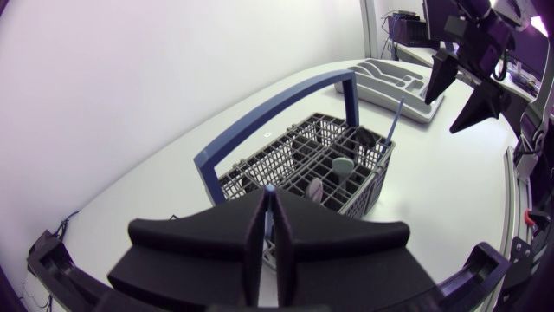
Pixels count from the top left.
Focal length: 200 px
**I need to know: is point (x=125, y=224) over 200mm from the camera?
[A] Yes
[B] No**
A

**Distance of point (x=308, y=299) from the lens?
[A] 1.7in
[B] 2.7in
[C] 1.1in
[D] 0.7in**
C

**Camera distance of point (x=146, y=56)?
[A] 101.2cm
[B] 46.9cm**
B

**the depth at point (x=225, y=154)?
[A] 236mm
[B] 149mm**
B

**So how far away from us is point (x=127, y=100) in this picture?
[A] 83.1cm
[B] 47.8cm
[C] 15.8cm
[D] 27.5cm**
B

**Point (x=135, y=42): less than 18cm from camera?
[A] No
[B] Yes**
A

